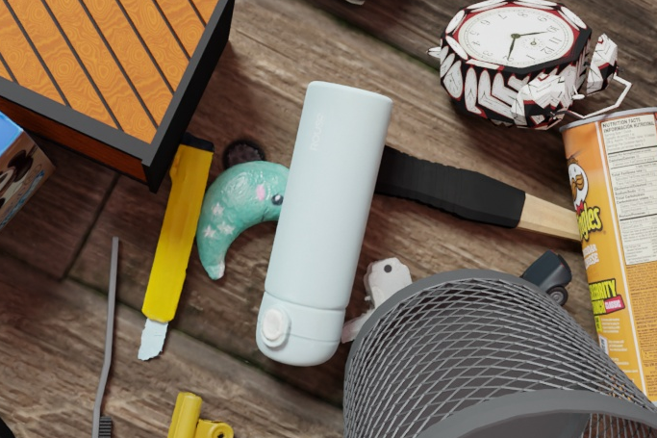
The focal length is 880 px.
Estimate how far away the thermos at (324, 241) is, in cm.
65.9
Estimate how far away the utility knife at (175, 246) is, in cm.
67.7
